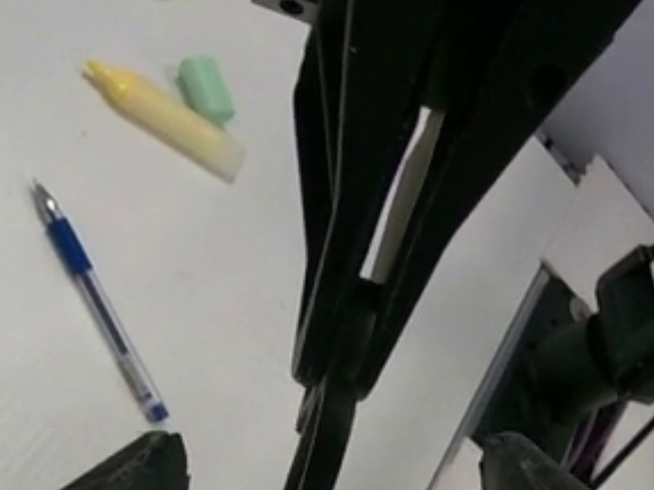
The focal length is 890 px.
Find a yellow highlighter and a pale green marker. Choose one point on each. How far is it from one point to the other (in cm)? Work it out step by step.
Yellow highlighter: pixel (124, 87), depth ≈ 50.0 cm
Pale green marker: pixel (201, 80), depth ≈ 53.4 cm
Gap across the image ≈ 4.0 cm
Depth gap = 53.4 − 50.0 = 3.4 cm
Straight-line distance = √(gap across the image² + depth gap²) = √(4.0² + 3.4²) = 5.2 cm
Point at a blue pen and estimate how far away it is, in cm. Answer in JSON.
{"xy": [58, 229], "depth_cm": 44.2}
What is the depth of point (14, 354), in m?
0.411
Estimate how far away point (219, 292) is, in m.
0.501
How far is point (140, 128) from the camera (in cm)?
50.8
